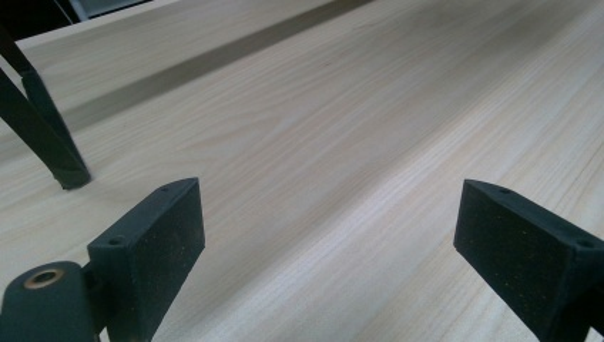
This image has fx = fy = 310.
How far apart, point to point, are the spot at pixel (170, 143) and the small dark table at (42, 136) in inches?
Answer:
2.3 in
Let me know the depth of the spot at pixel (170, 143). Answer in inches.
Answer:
7.1 in
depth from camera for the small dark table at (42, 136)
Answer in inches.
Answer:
5.3 in
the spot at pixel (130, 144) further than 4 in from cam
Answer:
yes
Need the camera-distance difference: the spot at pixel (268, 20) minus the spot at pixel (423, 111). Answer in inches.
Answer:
5.0 in
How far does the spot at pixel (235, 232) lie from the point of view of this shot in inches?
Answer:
5.2 in
